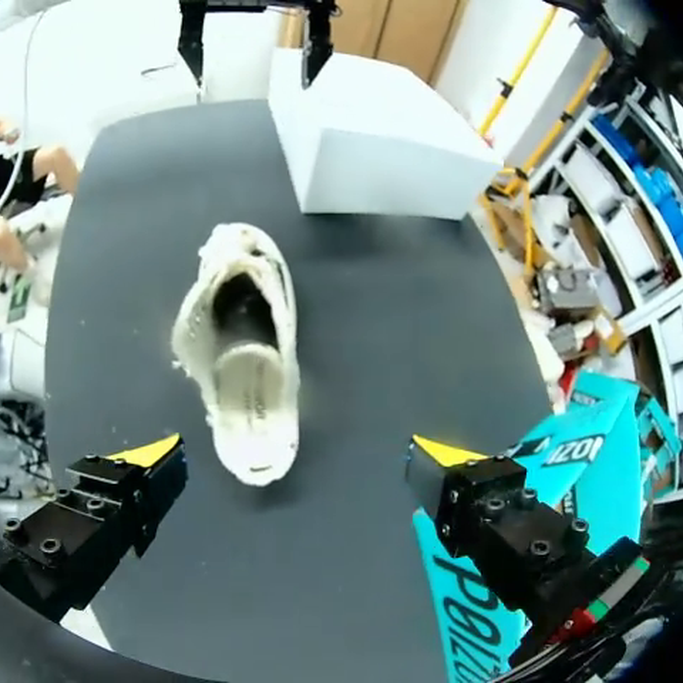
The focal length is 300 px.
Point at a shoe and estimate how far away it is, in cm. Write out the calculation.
Location: (242, 356)
Opposite edges: (176, 357), (296, 352)
Size in pixels = sqrt((296 - 176)**2 + (357 - 352)**2) = 120 px
Real size ~ 8.9 cm
Distance = focal length * real size / size in pixels = 300 * 8.9 / 120 = 22.2 cm
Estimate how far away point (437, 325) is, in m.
0.359
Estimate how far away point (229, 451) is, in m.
0.229
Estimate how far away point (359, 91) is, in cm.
33.4
